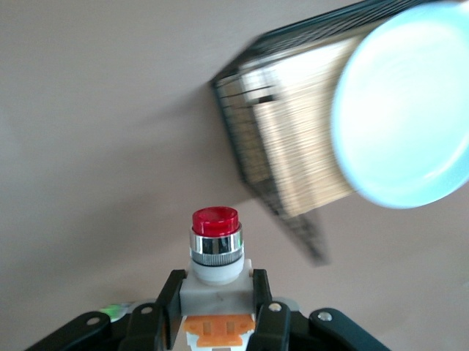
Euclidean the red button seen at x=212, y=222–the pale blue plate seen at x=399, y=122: 24 centimeters
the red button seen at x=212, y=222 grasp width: 2 centimeters
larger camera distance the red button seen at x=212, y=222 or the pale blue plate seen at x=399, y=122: the pale blue plate
